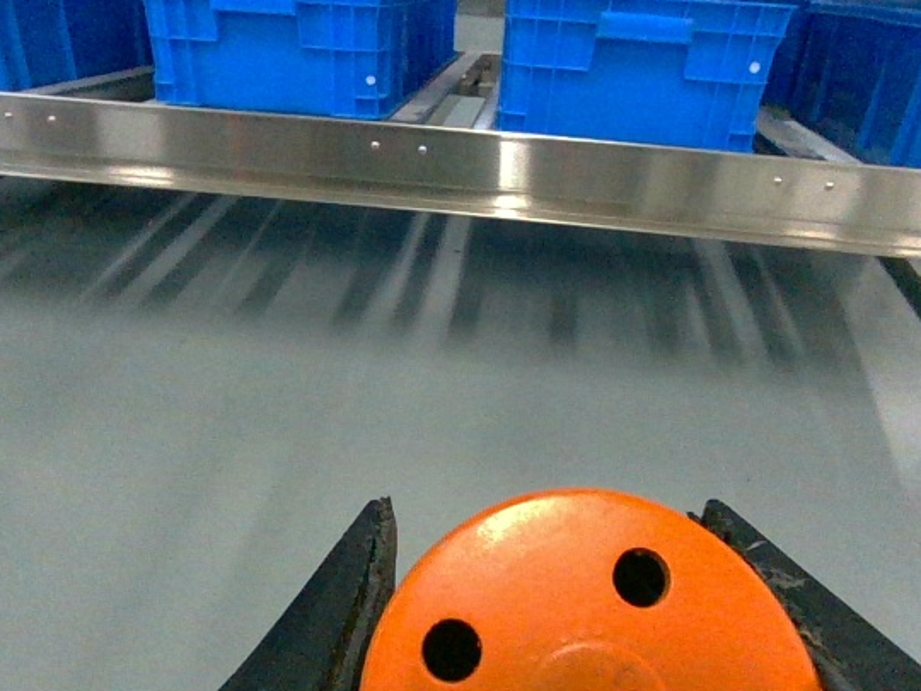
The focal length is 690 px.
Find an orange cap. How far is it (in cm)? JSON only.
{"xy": [580, 647], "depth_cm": 6.7}
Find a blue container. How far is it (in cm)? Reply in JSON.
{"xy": [604, 62], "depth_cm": 81.0}
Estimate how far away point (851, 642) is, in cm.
7.2
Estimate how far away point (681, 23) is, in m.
0.778
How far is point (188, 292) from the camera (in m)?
1.112
